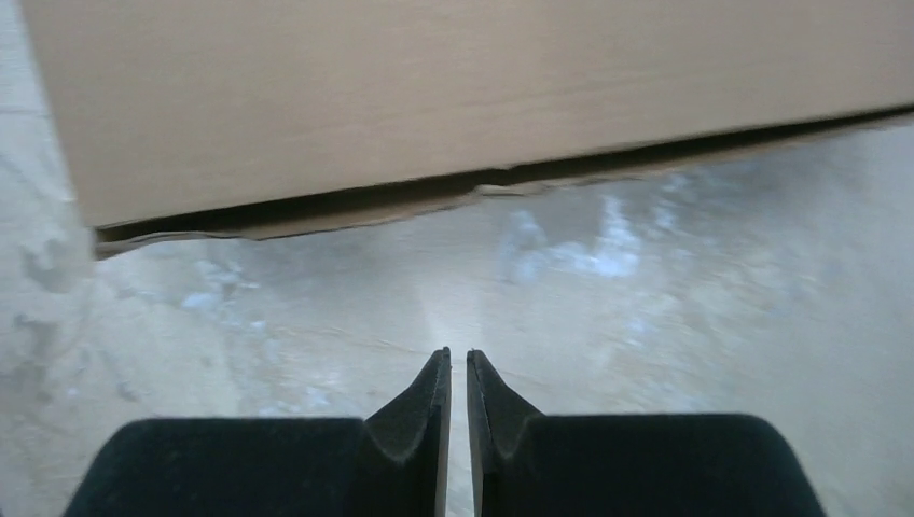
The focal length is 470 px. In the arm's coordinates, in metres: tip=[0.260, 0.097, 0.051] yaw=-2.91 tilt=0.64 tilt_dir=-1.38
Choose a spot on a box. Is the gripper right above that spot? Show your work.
Box: at (233, 102)
Spot straight below the gripper: (457, 308)
Offset right in the image ≈ -0.057 m
Offset up in the image ≈ 0.072 m
Image right, in the arm's axes = (cos(yaw), sin(yaw)) = (cos(-2.91), sin(-2.91)) = (-0.973, -0.230)
Image up, in the arm's axes = (-sin(yaw), cos(yaw)) = (0.230, -0.973)
Move = offset right × image right + offset up × image up = -0.057 × (-0.973, -0.230) + 0.072 × (0.230, -0.973) = (0.072, -0.057) m
New position = tip + move = (0.260, 0.097) + (0.072, -0.057) = (0.332, 0.040) m
Length of the move = √(0.072² + (-0.057)²) = 0.092 m
Lined up (within 0.02 m)? 0.092 ≥ 0.02, so no
